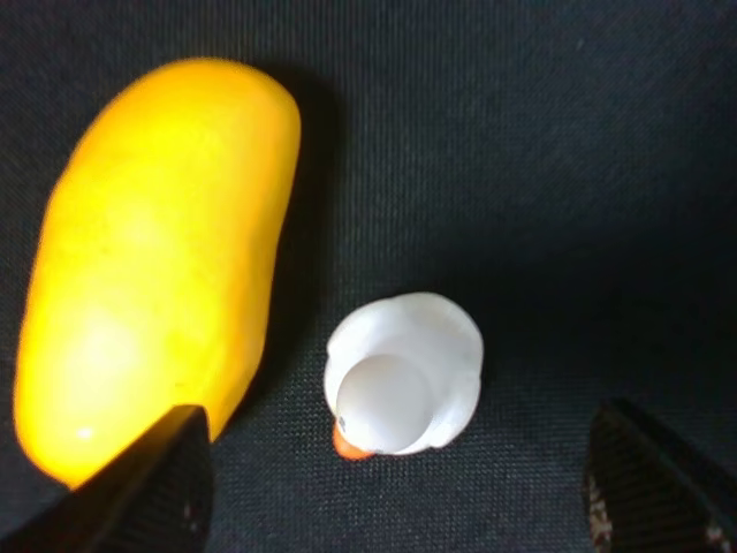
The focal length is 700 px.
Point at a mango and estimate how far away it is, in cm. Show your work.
Pixel: (151, 254)
Edges: (37, 254), (270, 296)
Size in the image = √((270 - 37)² + (296 - 254)²) = 237 px
Real size ≈ 5.9 cm
Depth = focal length · real size / size in the image = 700 · 5.9 / 237 = 17.4 cm
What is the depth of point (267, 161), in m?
0.18
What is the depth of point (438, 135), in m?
0.22
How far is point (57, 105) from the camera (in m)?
0.22
